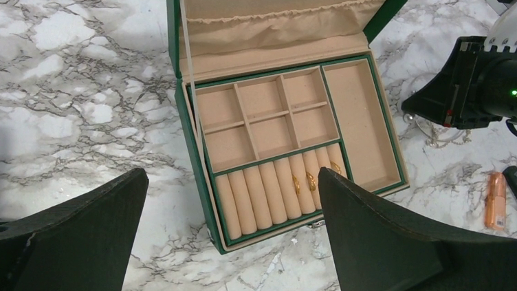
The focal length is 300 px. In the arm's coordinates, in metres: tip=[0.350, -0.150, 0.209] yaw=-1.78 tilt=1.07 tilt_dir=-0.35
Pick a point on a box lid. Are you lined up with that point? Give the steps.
Box lid: at (272, 19)
Going straight down, the gripper lands at: (196, 182)
Offset right in the picture: about 0.056 m
Offset up in the picture: about 0.145 m
Picture right, in the arm's axes = (cos(yaw), sin(yaw)) = (cos(-1.78), sin(-1.78)) = (-0.208, -0.978)
Picture up, in the arm's axes = (-sin(yaw), cos(yaw)) = (0.978, -0.208)
Move = offset right * picture right + offset up * picture up = 0.056 * (-0.208, -0.978) + 0.145 * (0.978, -0.208) = (0.130, -0.085) m
Target = tip + move = (0.350, -0.150) + (0.130, -0.085) = (0.480, -0.235) m
Length of the move = sqrt(0.130^2 + (-0.085)^2) = 0.155 m
Lined up (within 0.02 m)? 0.155 >= 0.02, so no
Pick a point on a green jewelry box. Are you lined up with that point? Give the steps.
Green jewelry box: at (284, 113)
Going straight down, the gripper lands at: (196, 182)
Offset right in the picture: about 0.088 m
Offset up in the picture: about 0.072 m
Picture right, in the arm's axes = (cos(yaw), sin(yaw)) = (cos(-1.78), sin(-1.78)) = (-0.208, -0.978)
Picture up, in the arm's axes = (-sin(yaw), cos(yaw)) = (0.978, -0.208)
Move = offset right * picture right + offset up * picture up = 0.088 * (-0.208, -0.978) + 0.072 * (0.978, -0.208) = (0.052, -0.101) m
Target = tip + move = (0.350, -0.150) + (0.052, -0.101) = (0.402, -0.251) m
Length of the move = sqrt(0.052^2 + (-0.101)^2) = 0.114 m
Lined up (within 0.02 m)? 0.114 >= 0.02, so no
